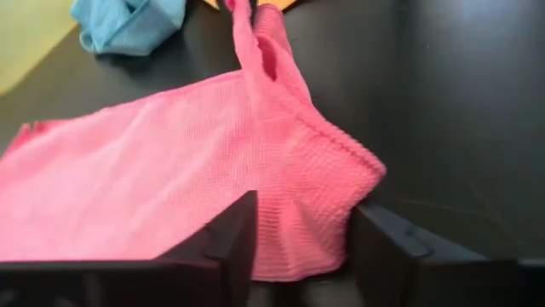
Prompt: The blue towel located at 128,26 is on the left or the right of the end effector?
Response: left

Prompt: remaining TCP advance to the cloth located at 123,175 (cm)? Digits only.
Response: 5.9

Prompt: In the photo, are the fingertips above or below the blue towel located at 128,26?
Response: below

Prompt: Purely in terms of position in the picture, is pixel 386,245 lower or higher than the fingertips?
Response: lower

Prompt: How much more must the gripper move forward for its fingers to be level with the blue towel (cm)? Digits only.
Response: 20.7

